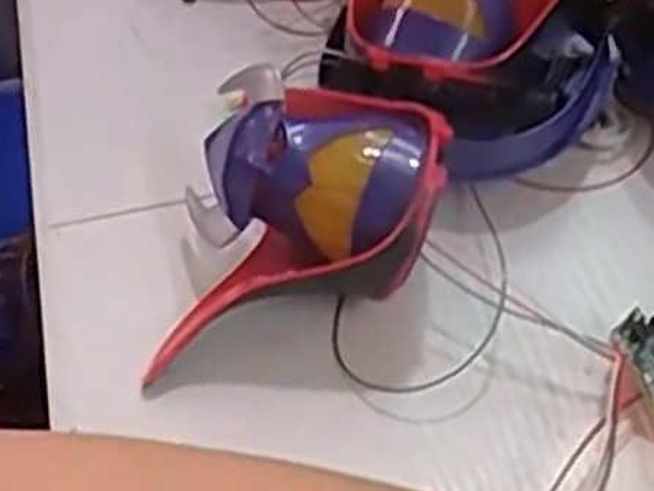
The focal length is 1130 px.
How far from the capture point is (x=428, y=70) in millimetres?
379

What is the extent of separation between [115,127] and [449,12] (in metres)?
0.137

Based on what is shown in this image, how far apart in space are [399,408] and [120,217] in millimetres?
131

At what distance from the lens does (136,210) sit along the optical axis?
41.1cm

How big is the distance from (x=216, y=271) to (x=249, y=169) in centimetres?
4.4

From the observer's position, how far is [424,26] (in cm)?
39.7

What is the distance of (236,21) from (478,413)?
212 mm

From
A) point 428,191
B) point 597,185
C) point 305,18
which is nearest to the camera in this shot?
point 428,191

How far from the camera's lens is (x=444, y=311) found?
1.204 ft

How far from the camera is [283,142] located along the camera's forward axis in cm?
34.9

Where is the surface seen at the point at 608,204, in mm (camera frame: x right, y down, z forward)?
(100, -15, 407)

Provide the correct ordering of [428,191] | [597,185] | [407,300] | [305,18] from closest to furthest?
[428,191] < [407,300] < [597,185] < [305,18]

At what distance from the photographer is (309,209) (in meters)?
0.347

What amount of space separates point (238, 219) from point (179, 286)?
0.136 feet

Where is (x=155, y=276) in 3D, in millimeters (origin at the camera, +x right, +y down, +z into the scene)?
(-59, 11, 389)

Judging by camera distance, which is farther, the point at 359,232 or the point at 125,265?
the point at 125,265

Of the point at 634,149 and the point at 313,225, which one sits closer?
the point at 313,225

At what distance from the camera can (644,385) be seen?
335 mm

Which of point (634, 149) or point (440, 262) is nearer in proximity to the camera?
point (440, 262)

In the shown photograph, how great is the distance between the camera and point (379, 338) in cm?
36.4

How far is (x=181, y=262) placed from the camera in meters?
0.394

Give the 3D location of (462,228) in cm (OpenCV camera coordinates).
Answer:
(4.7, -0.6, 39.4)

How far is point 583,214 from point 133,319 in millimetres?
161
